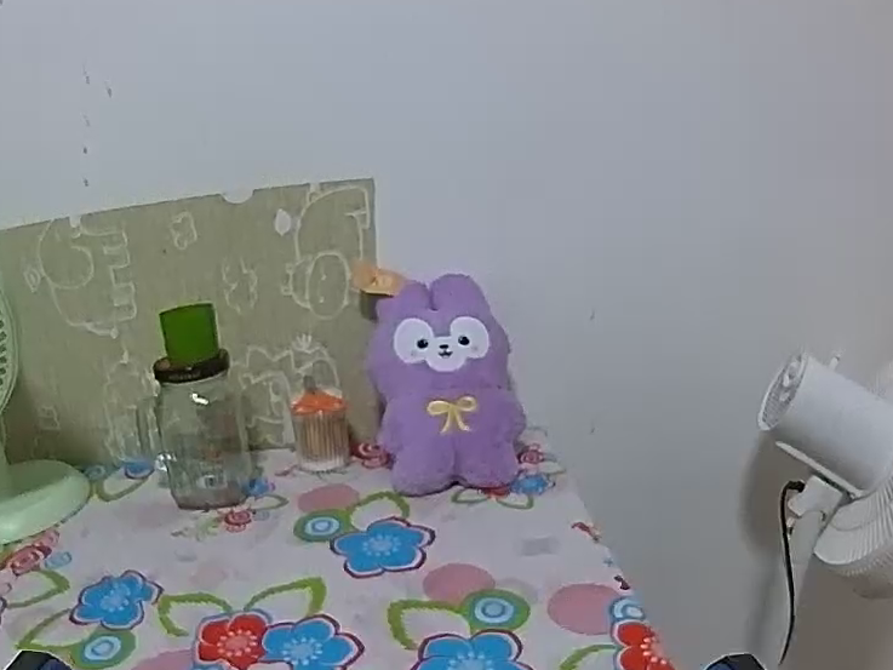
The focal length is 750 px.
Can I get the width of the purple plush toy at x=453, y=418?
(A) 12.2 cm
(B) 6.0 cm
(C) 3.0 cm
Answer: (A) 12.2 cm
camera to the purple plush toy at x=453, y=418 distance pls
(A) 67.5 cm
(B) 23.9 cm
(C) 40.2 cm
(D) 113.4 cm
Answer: (A) 67.5 cm
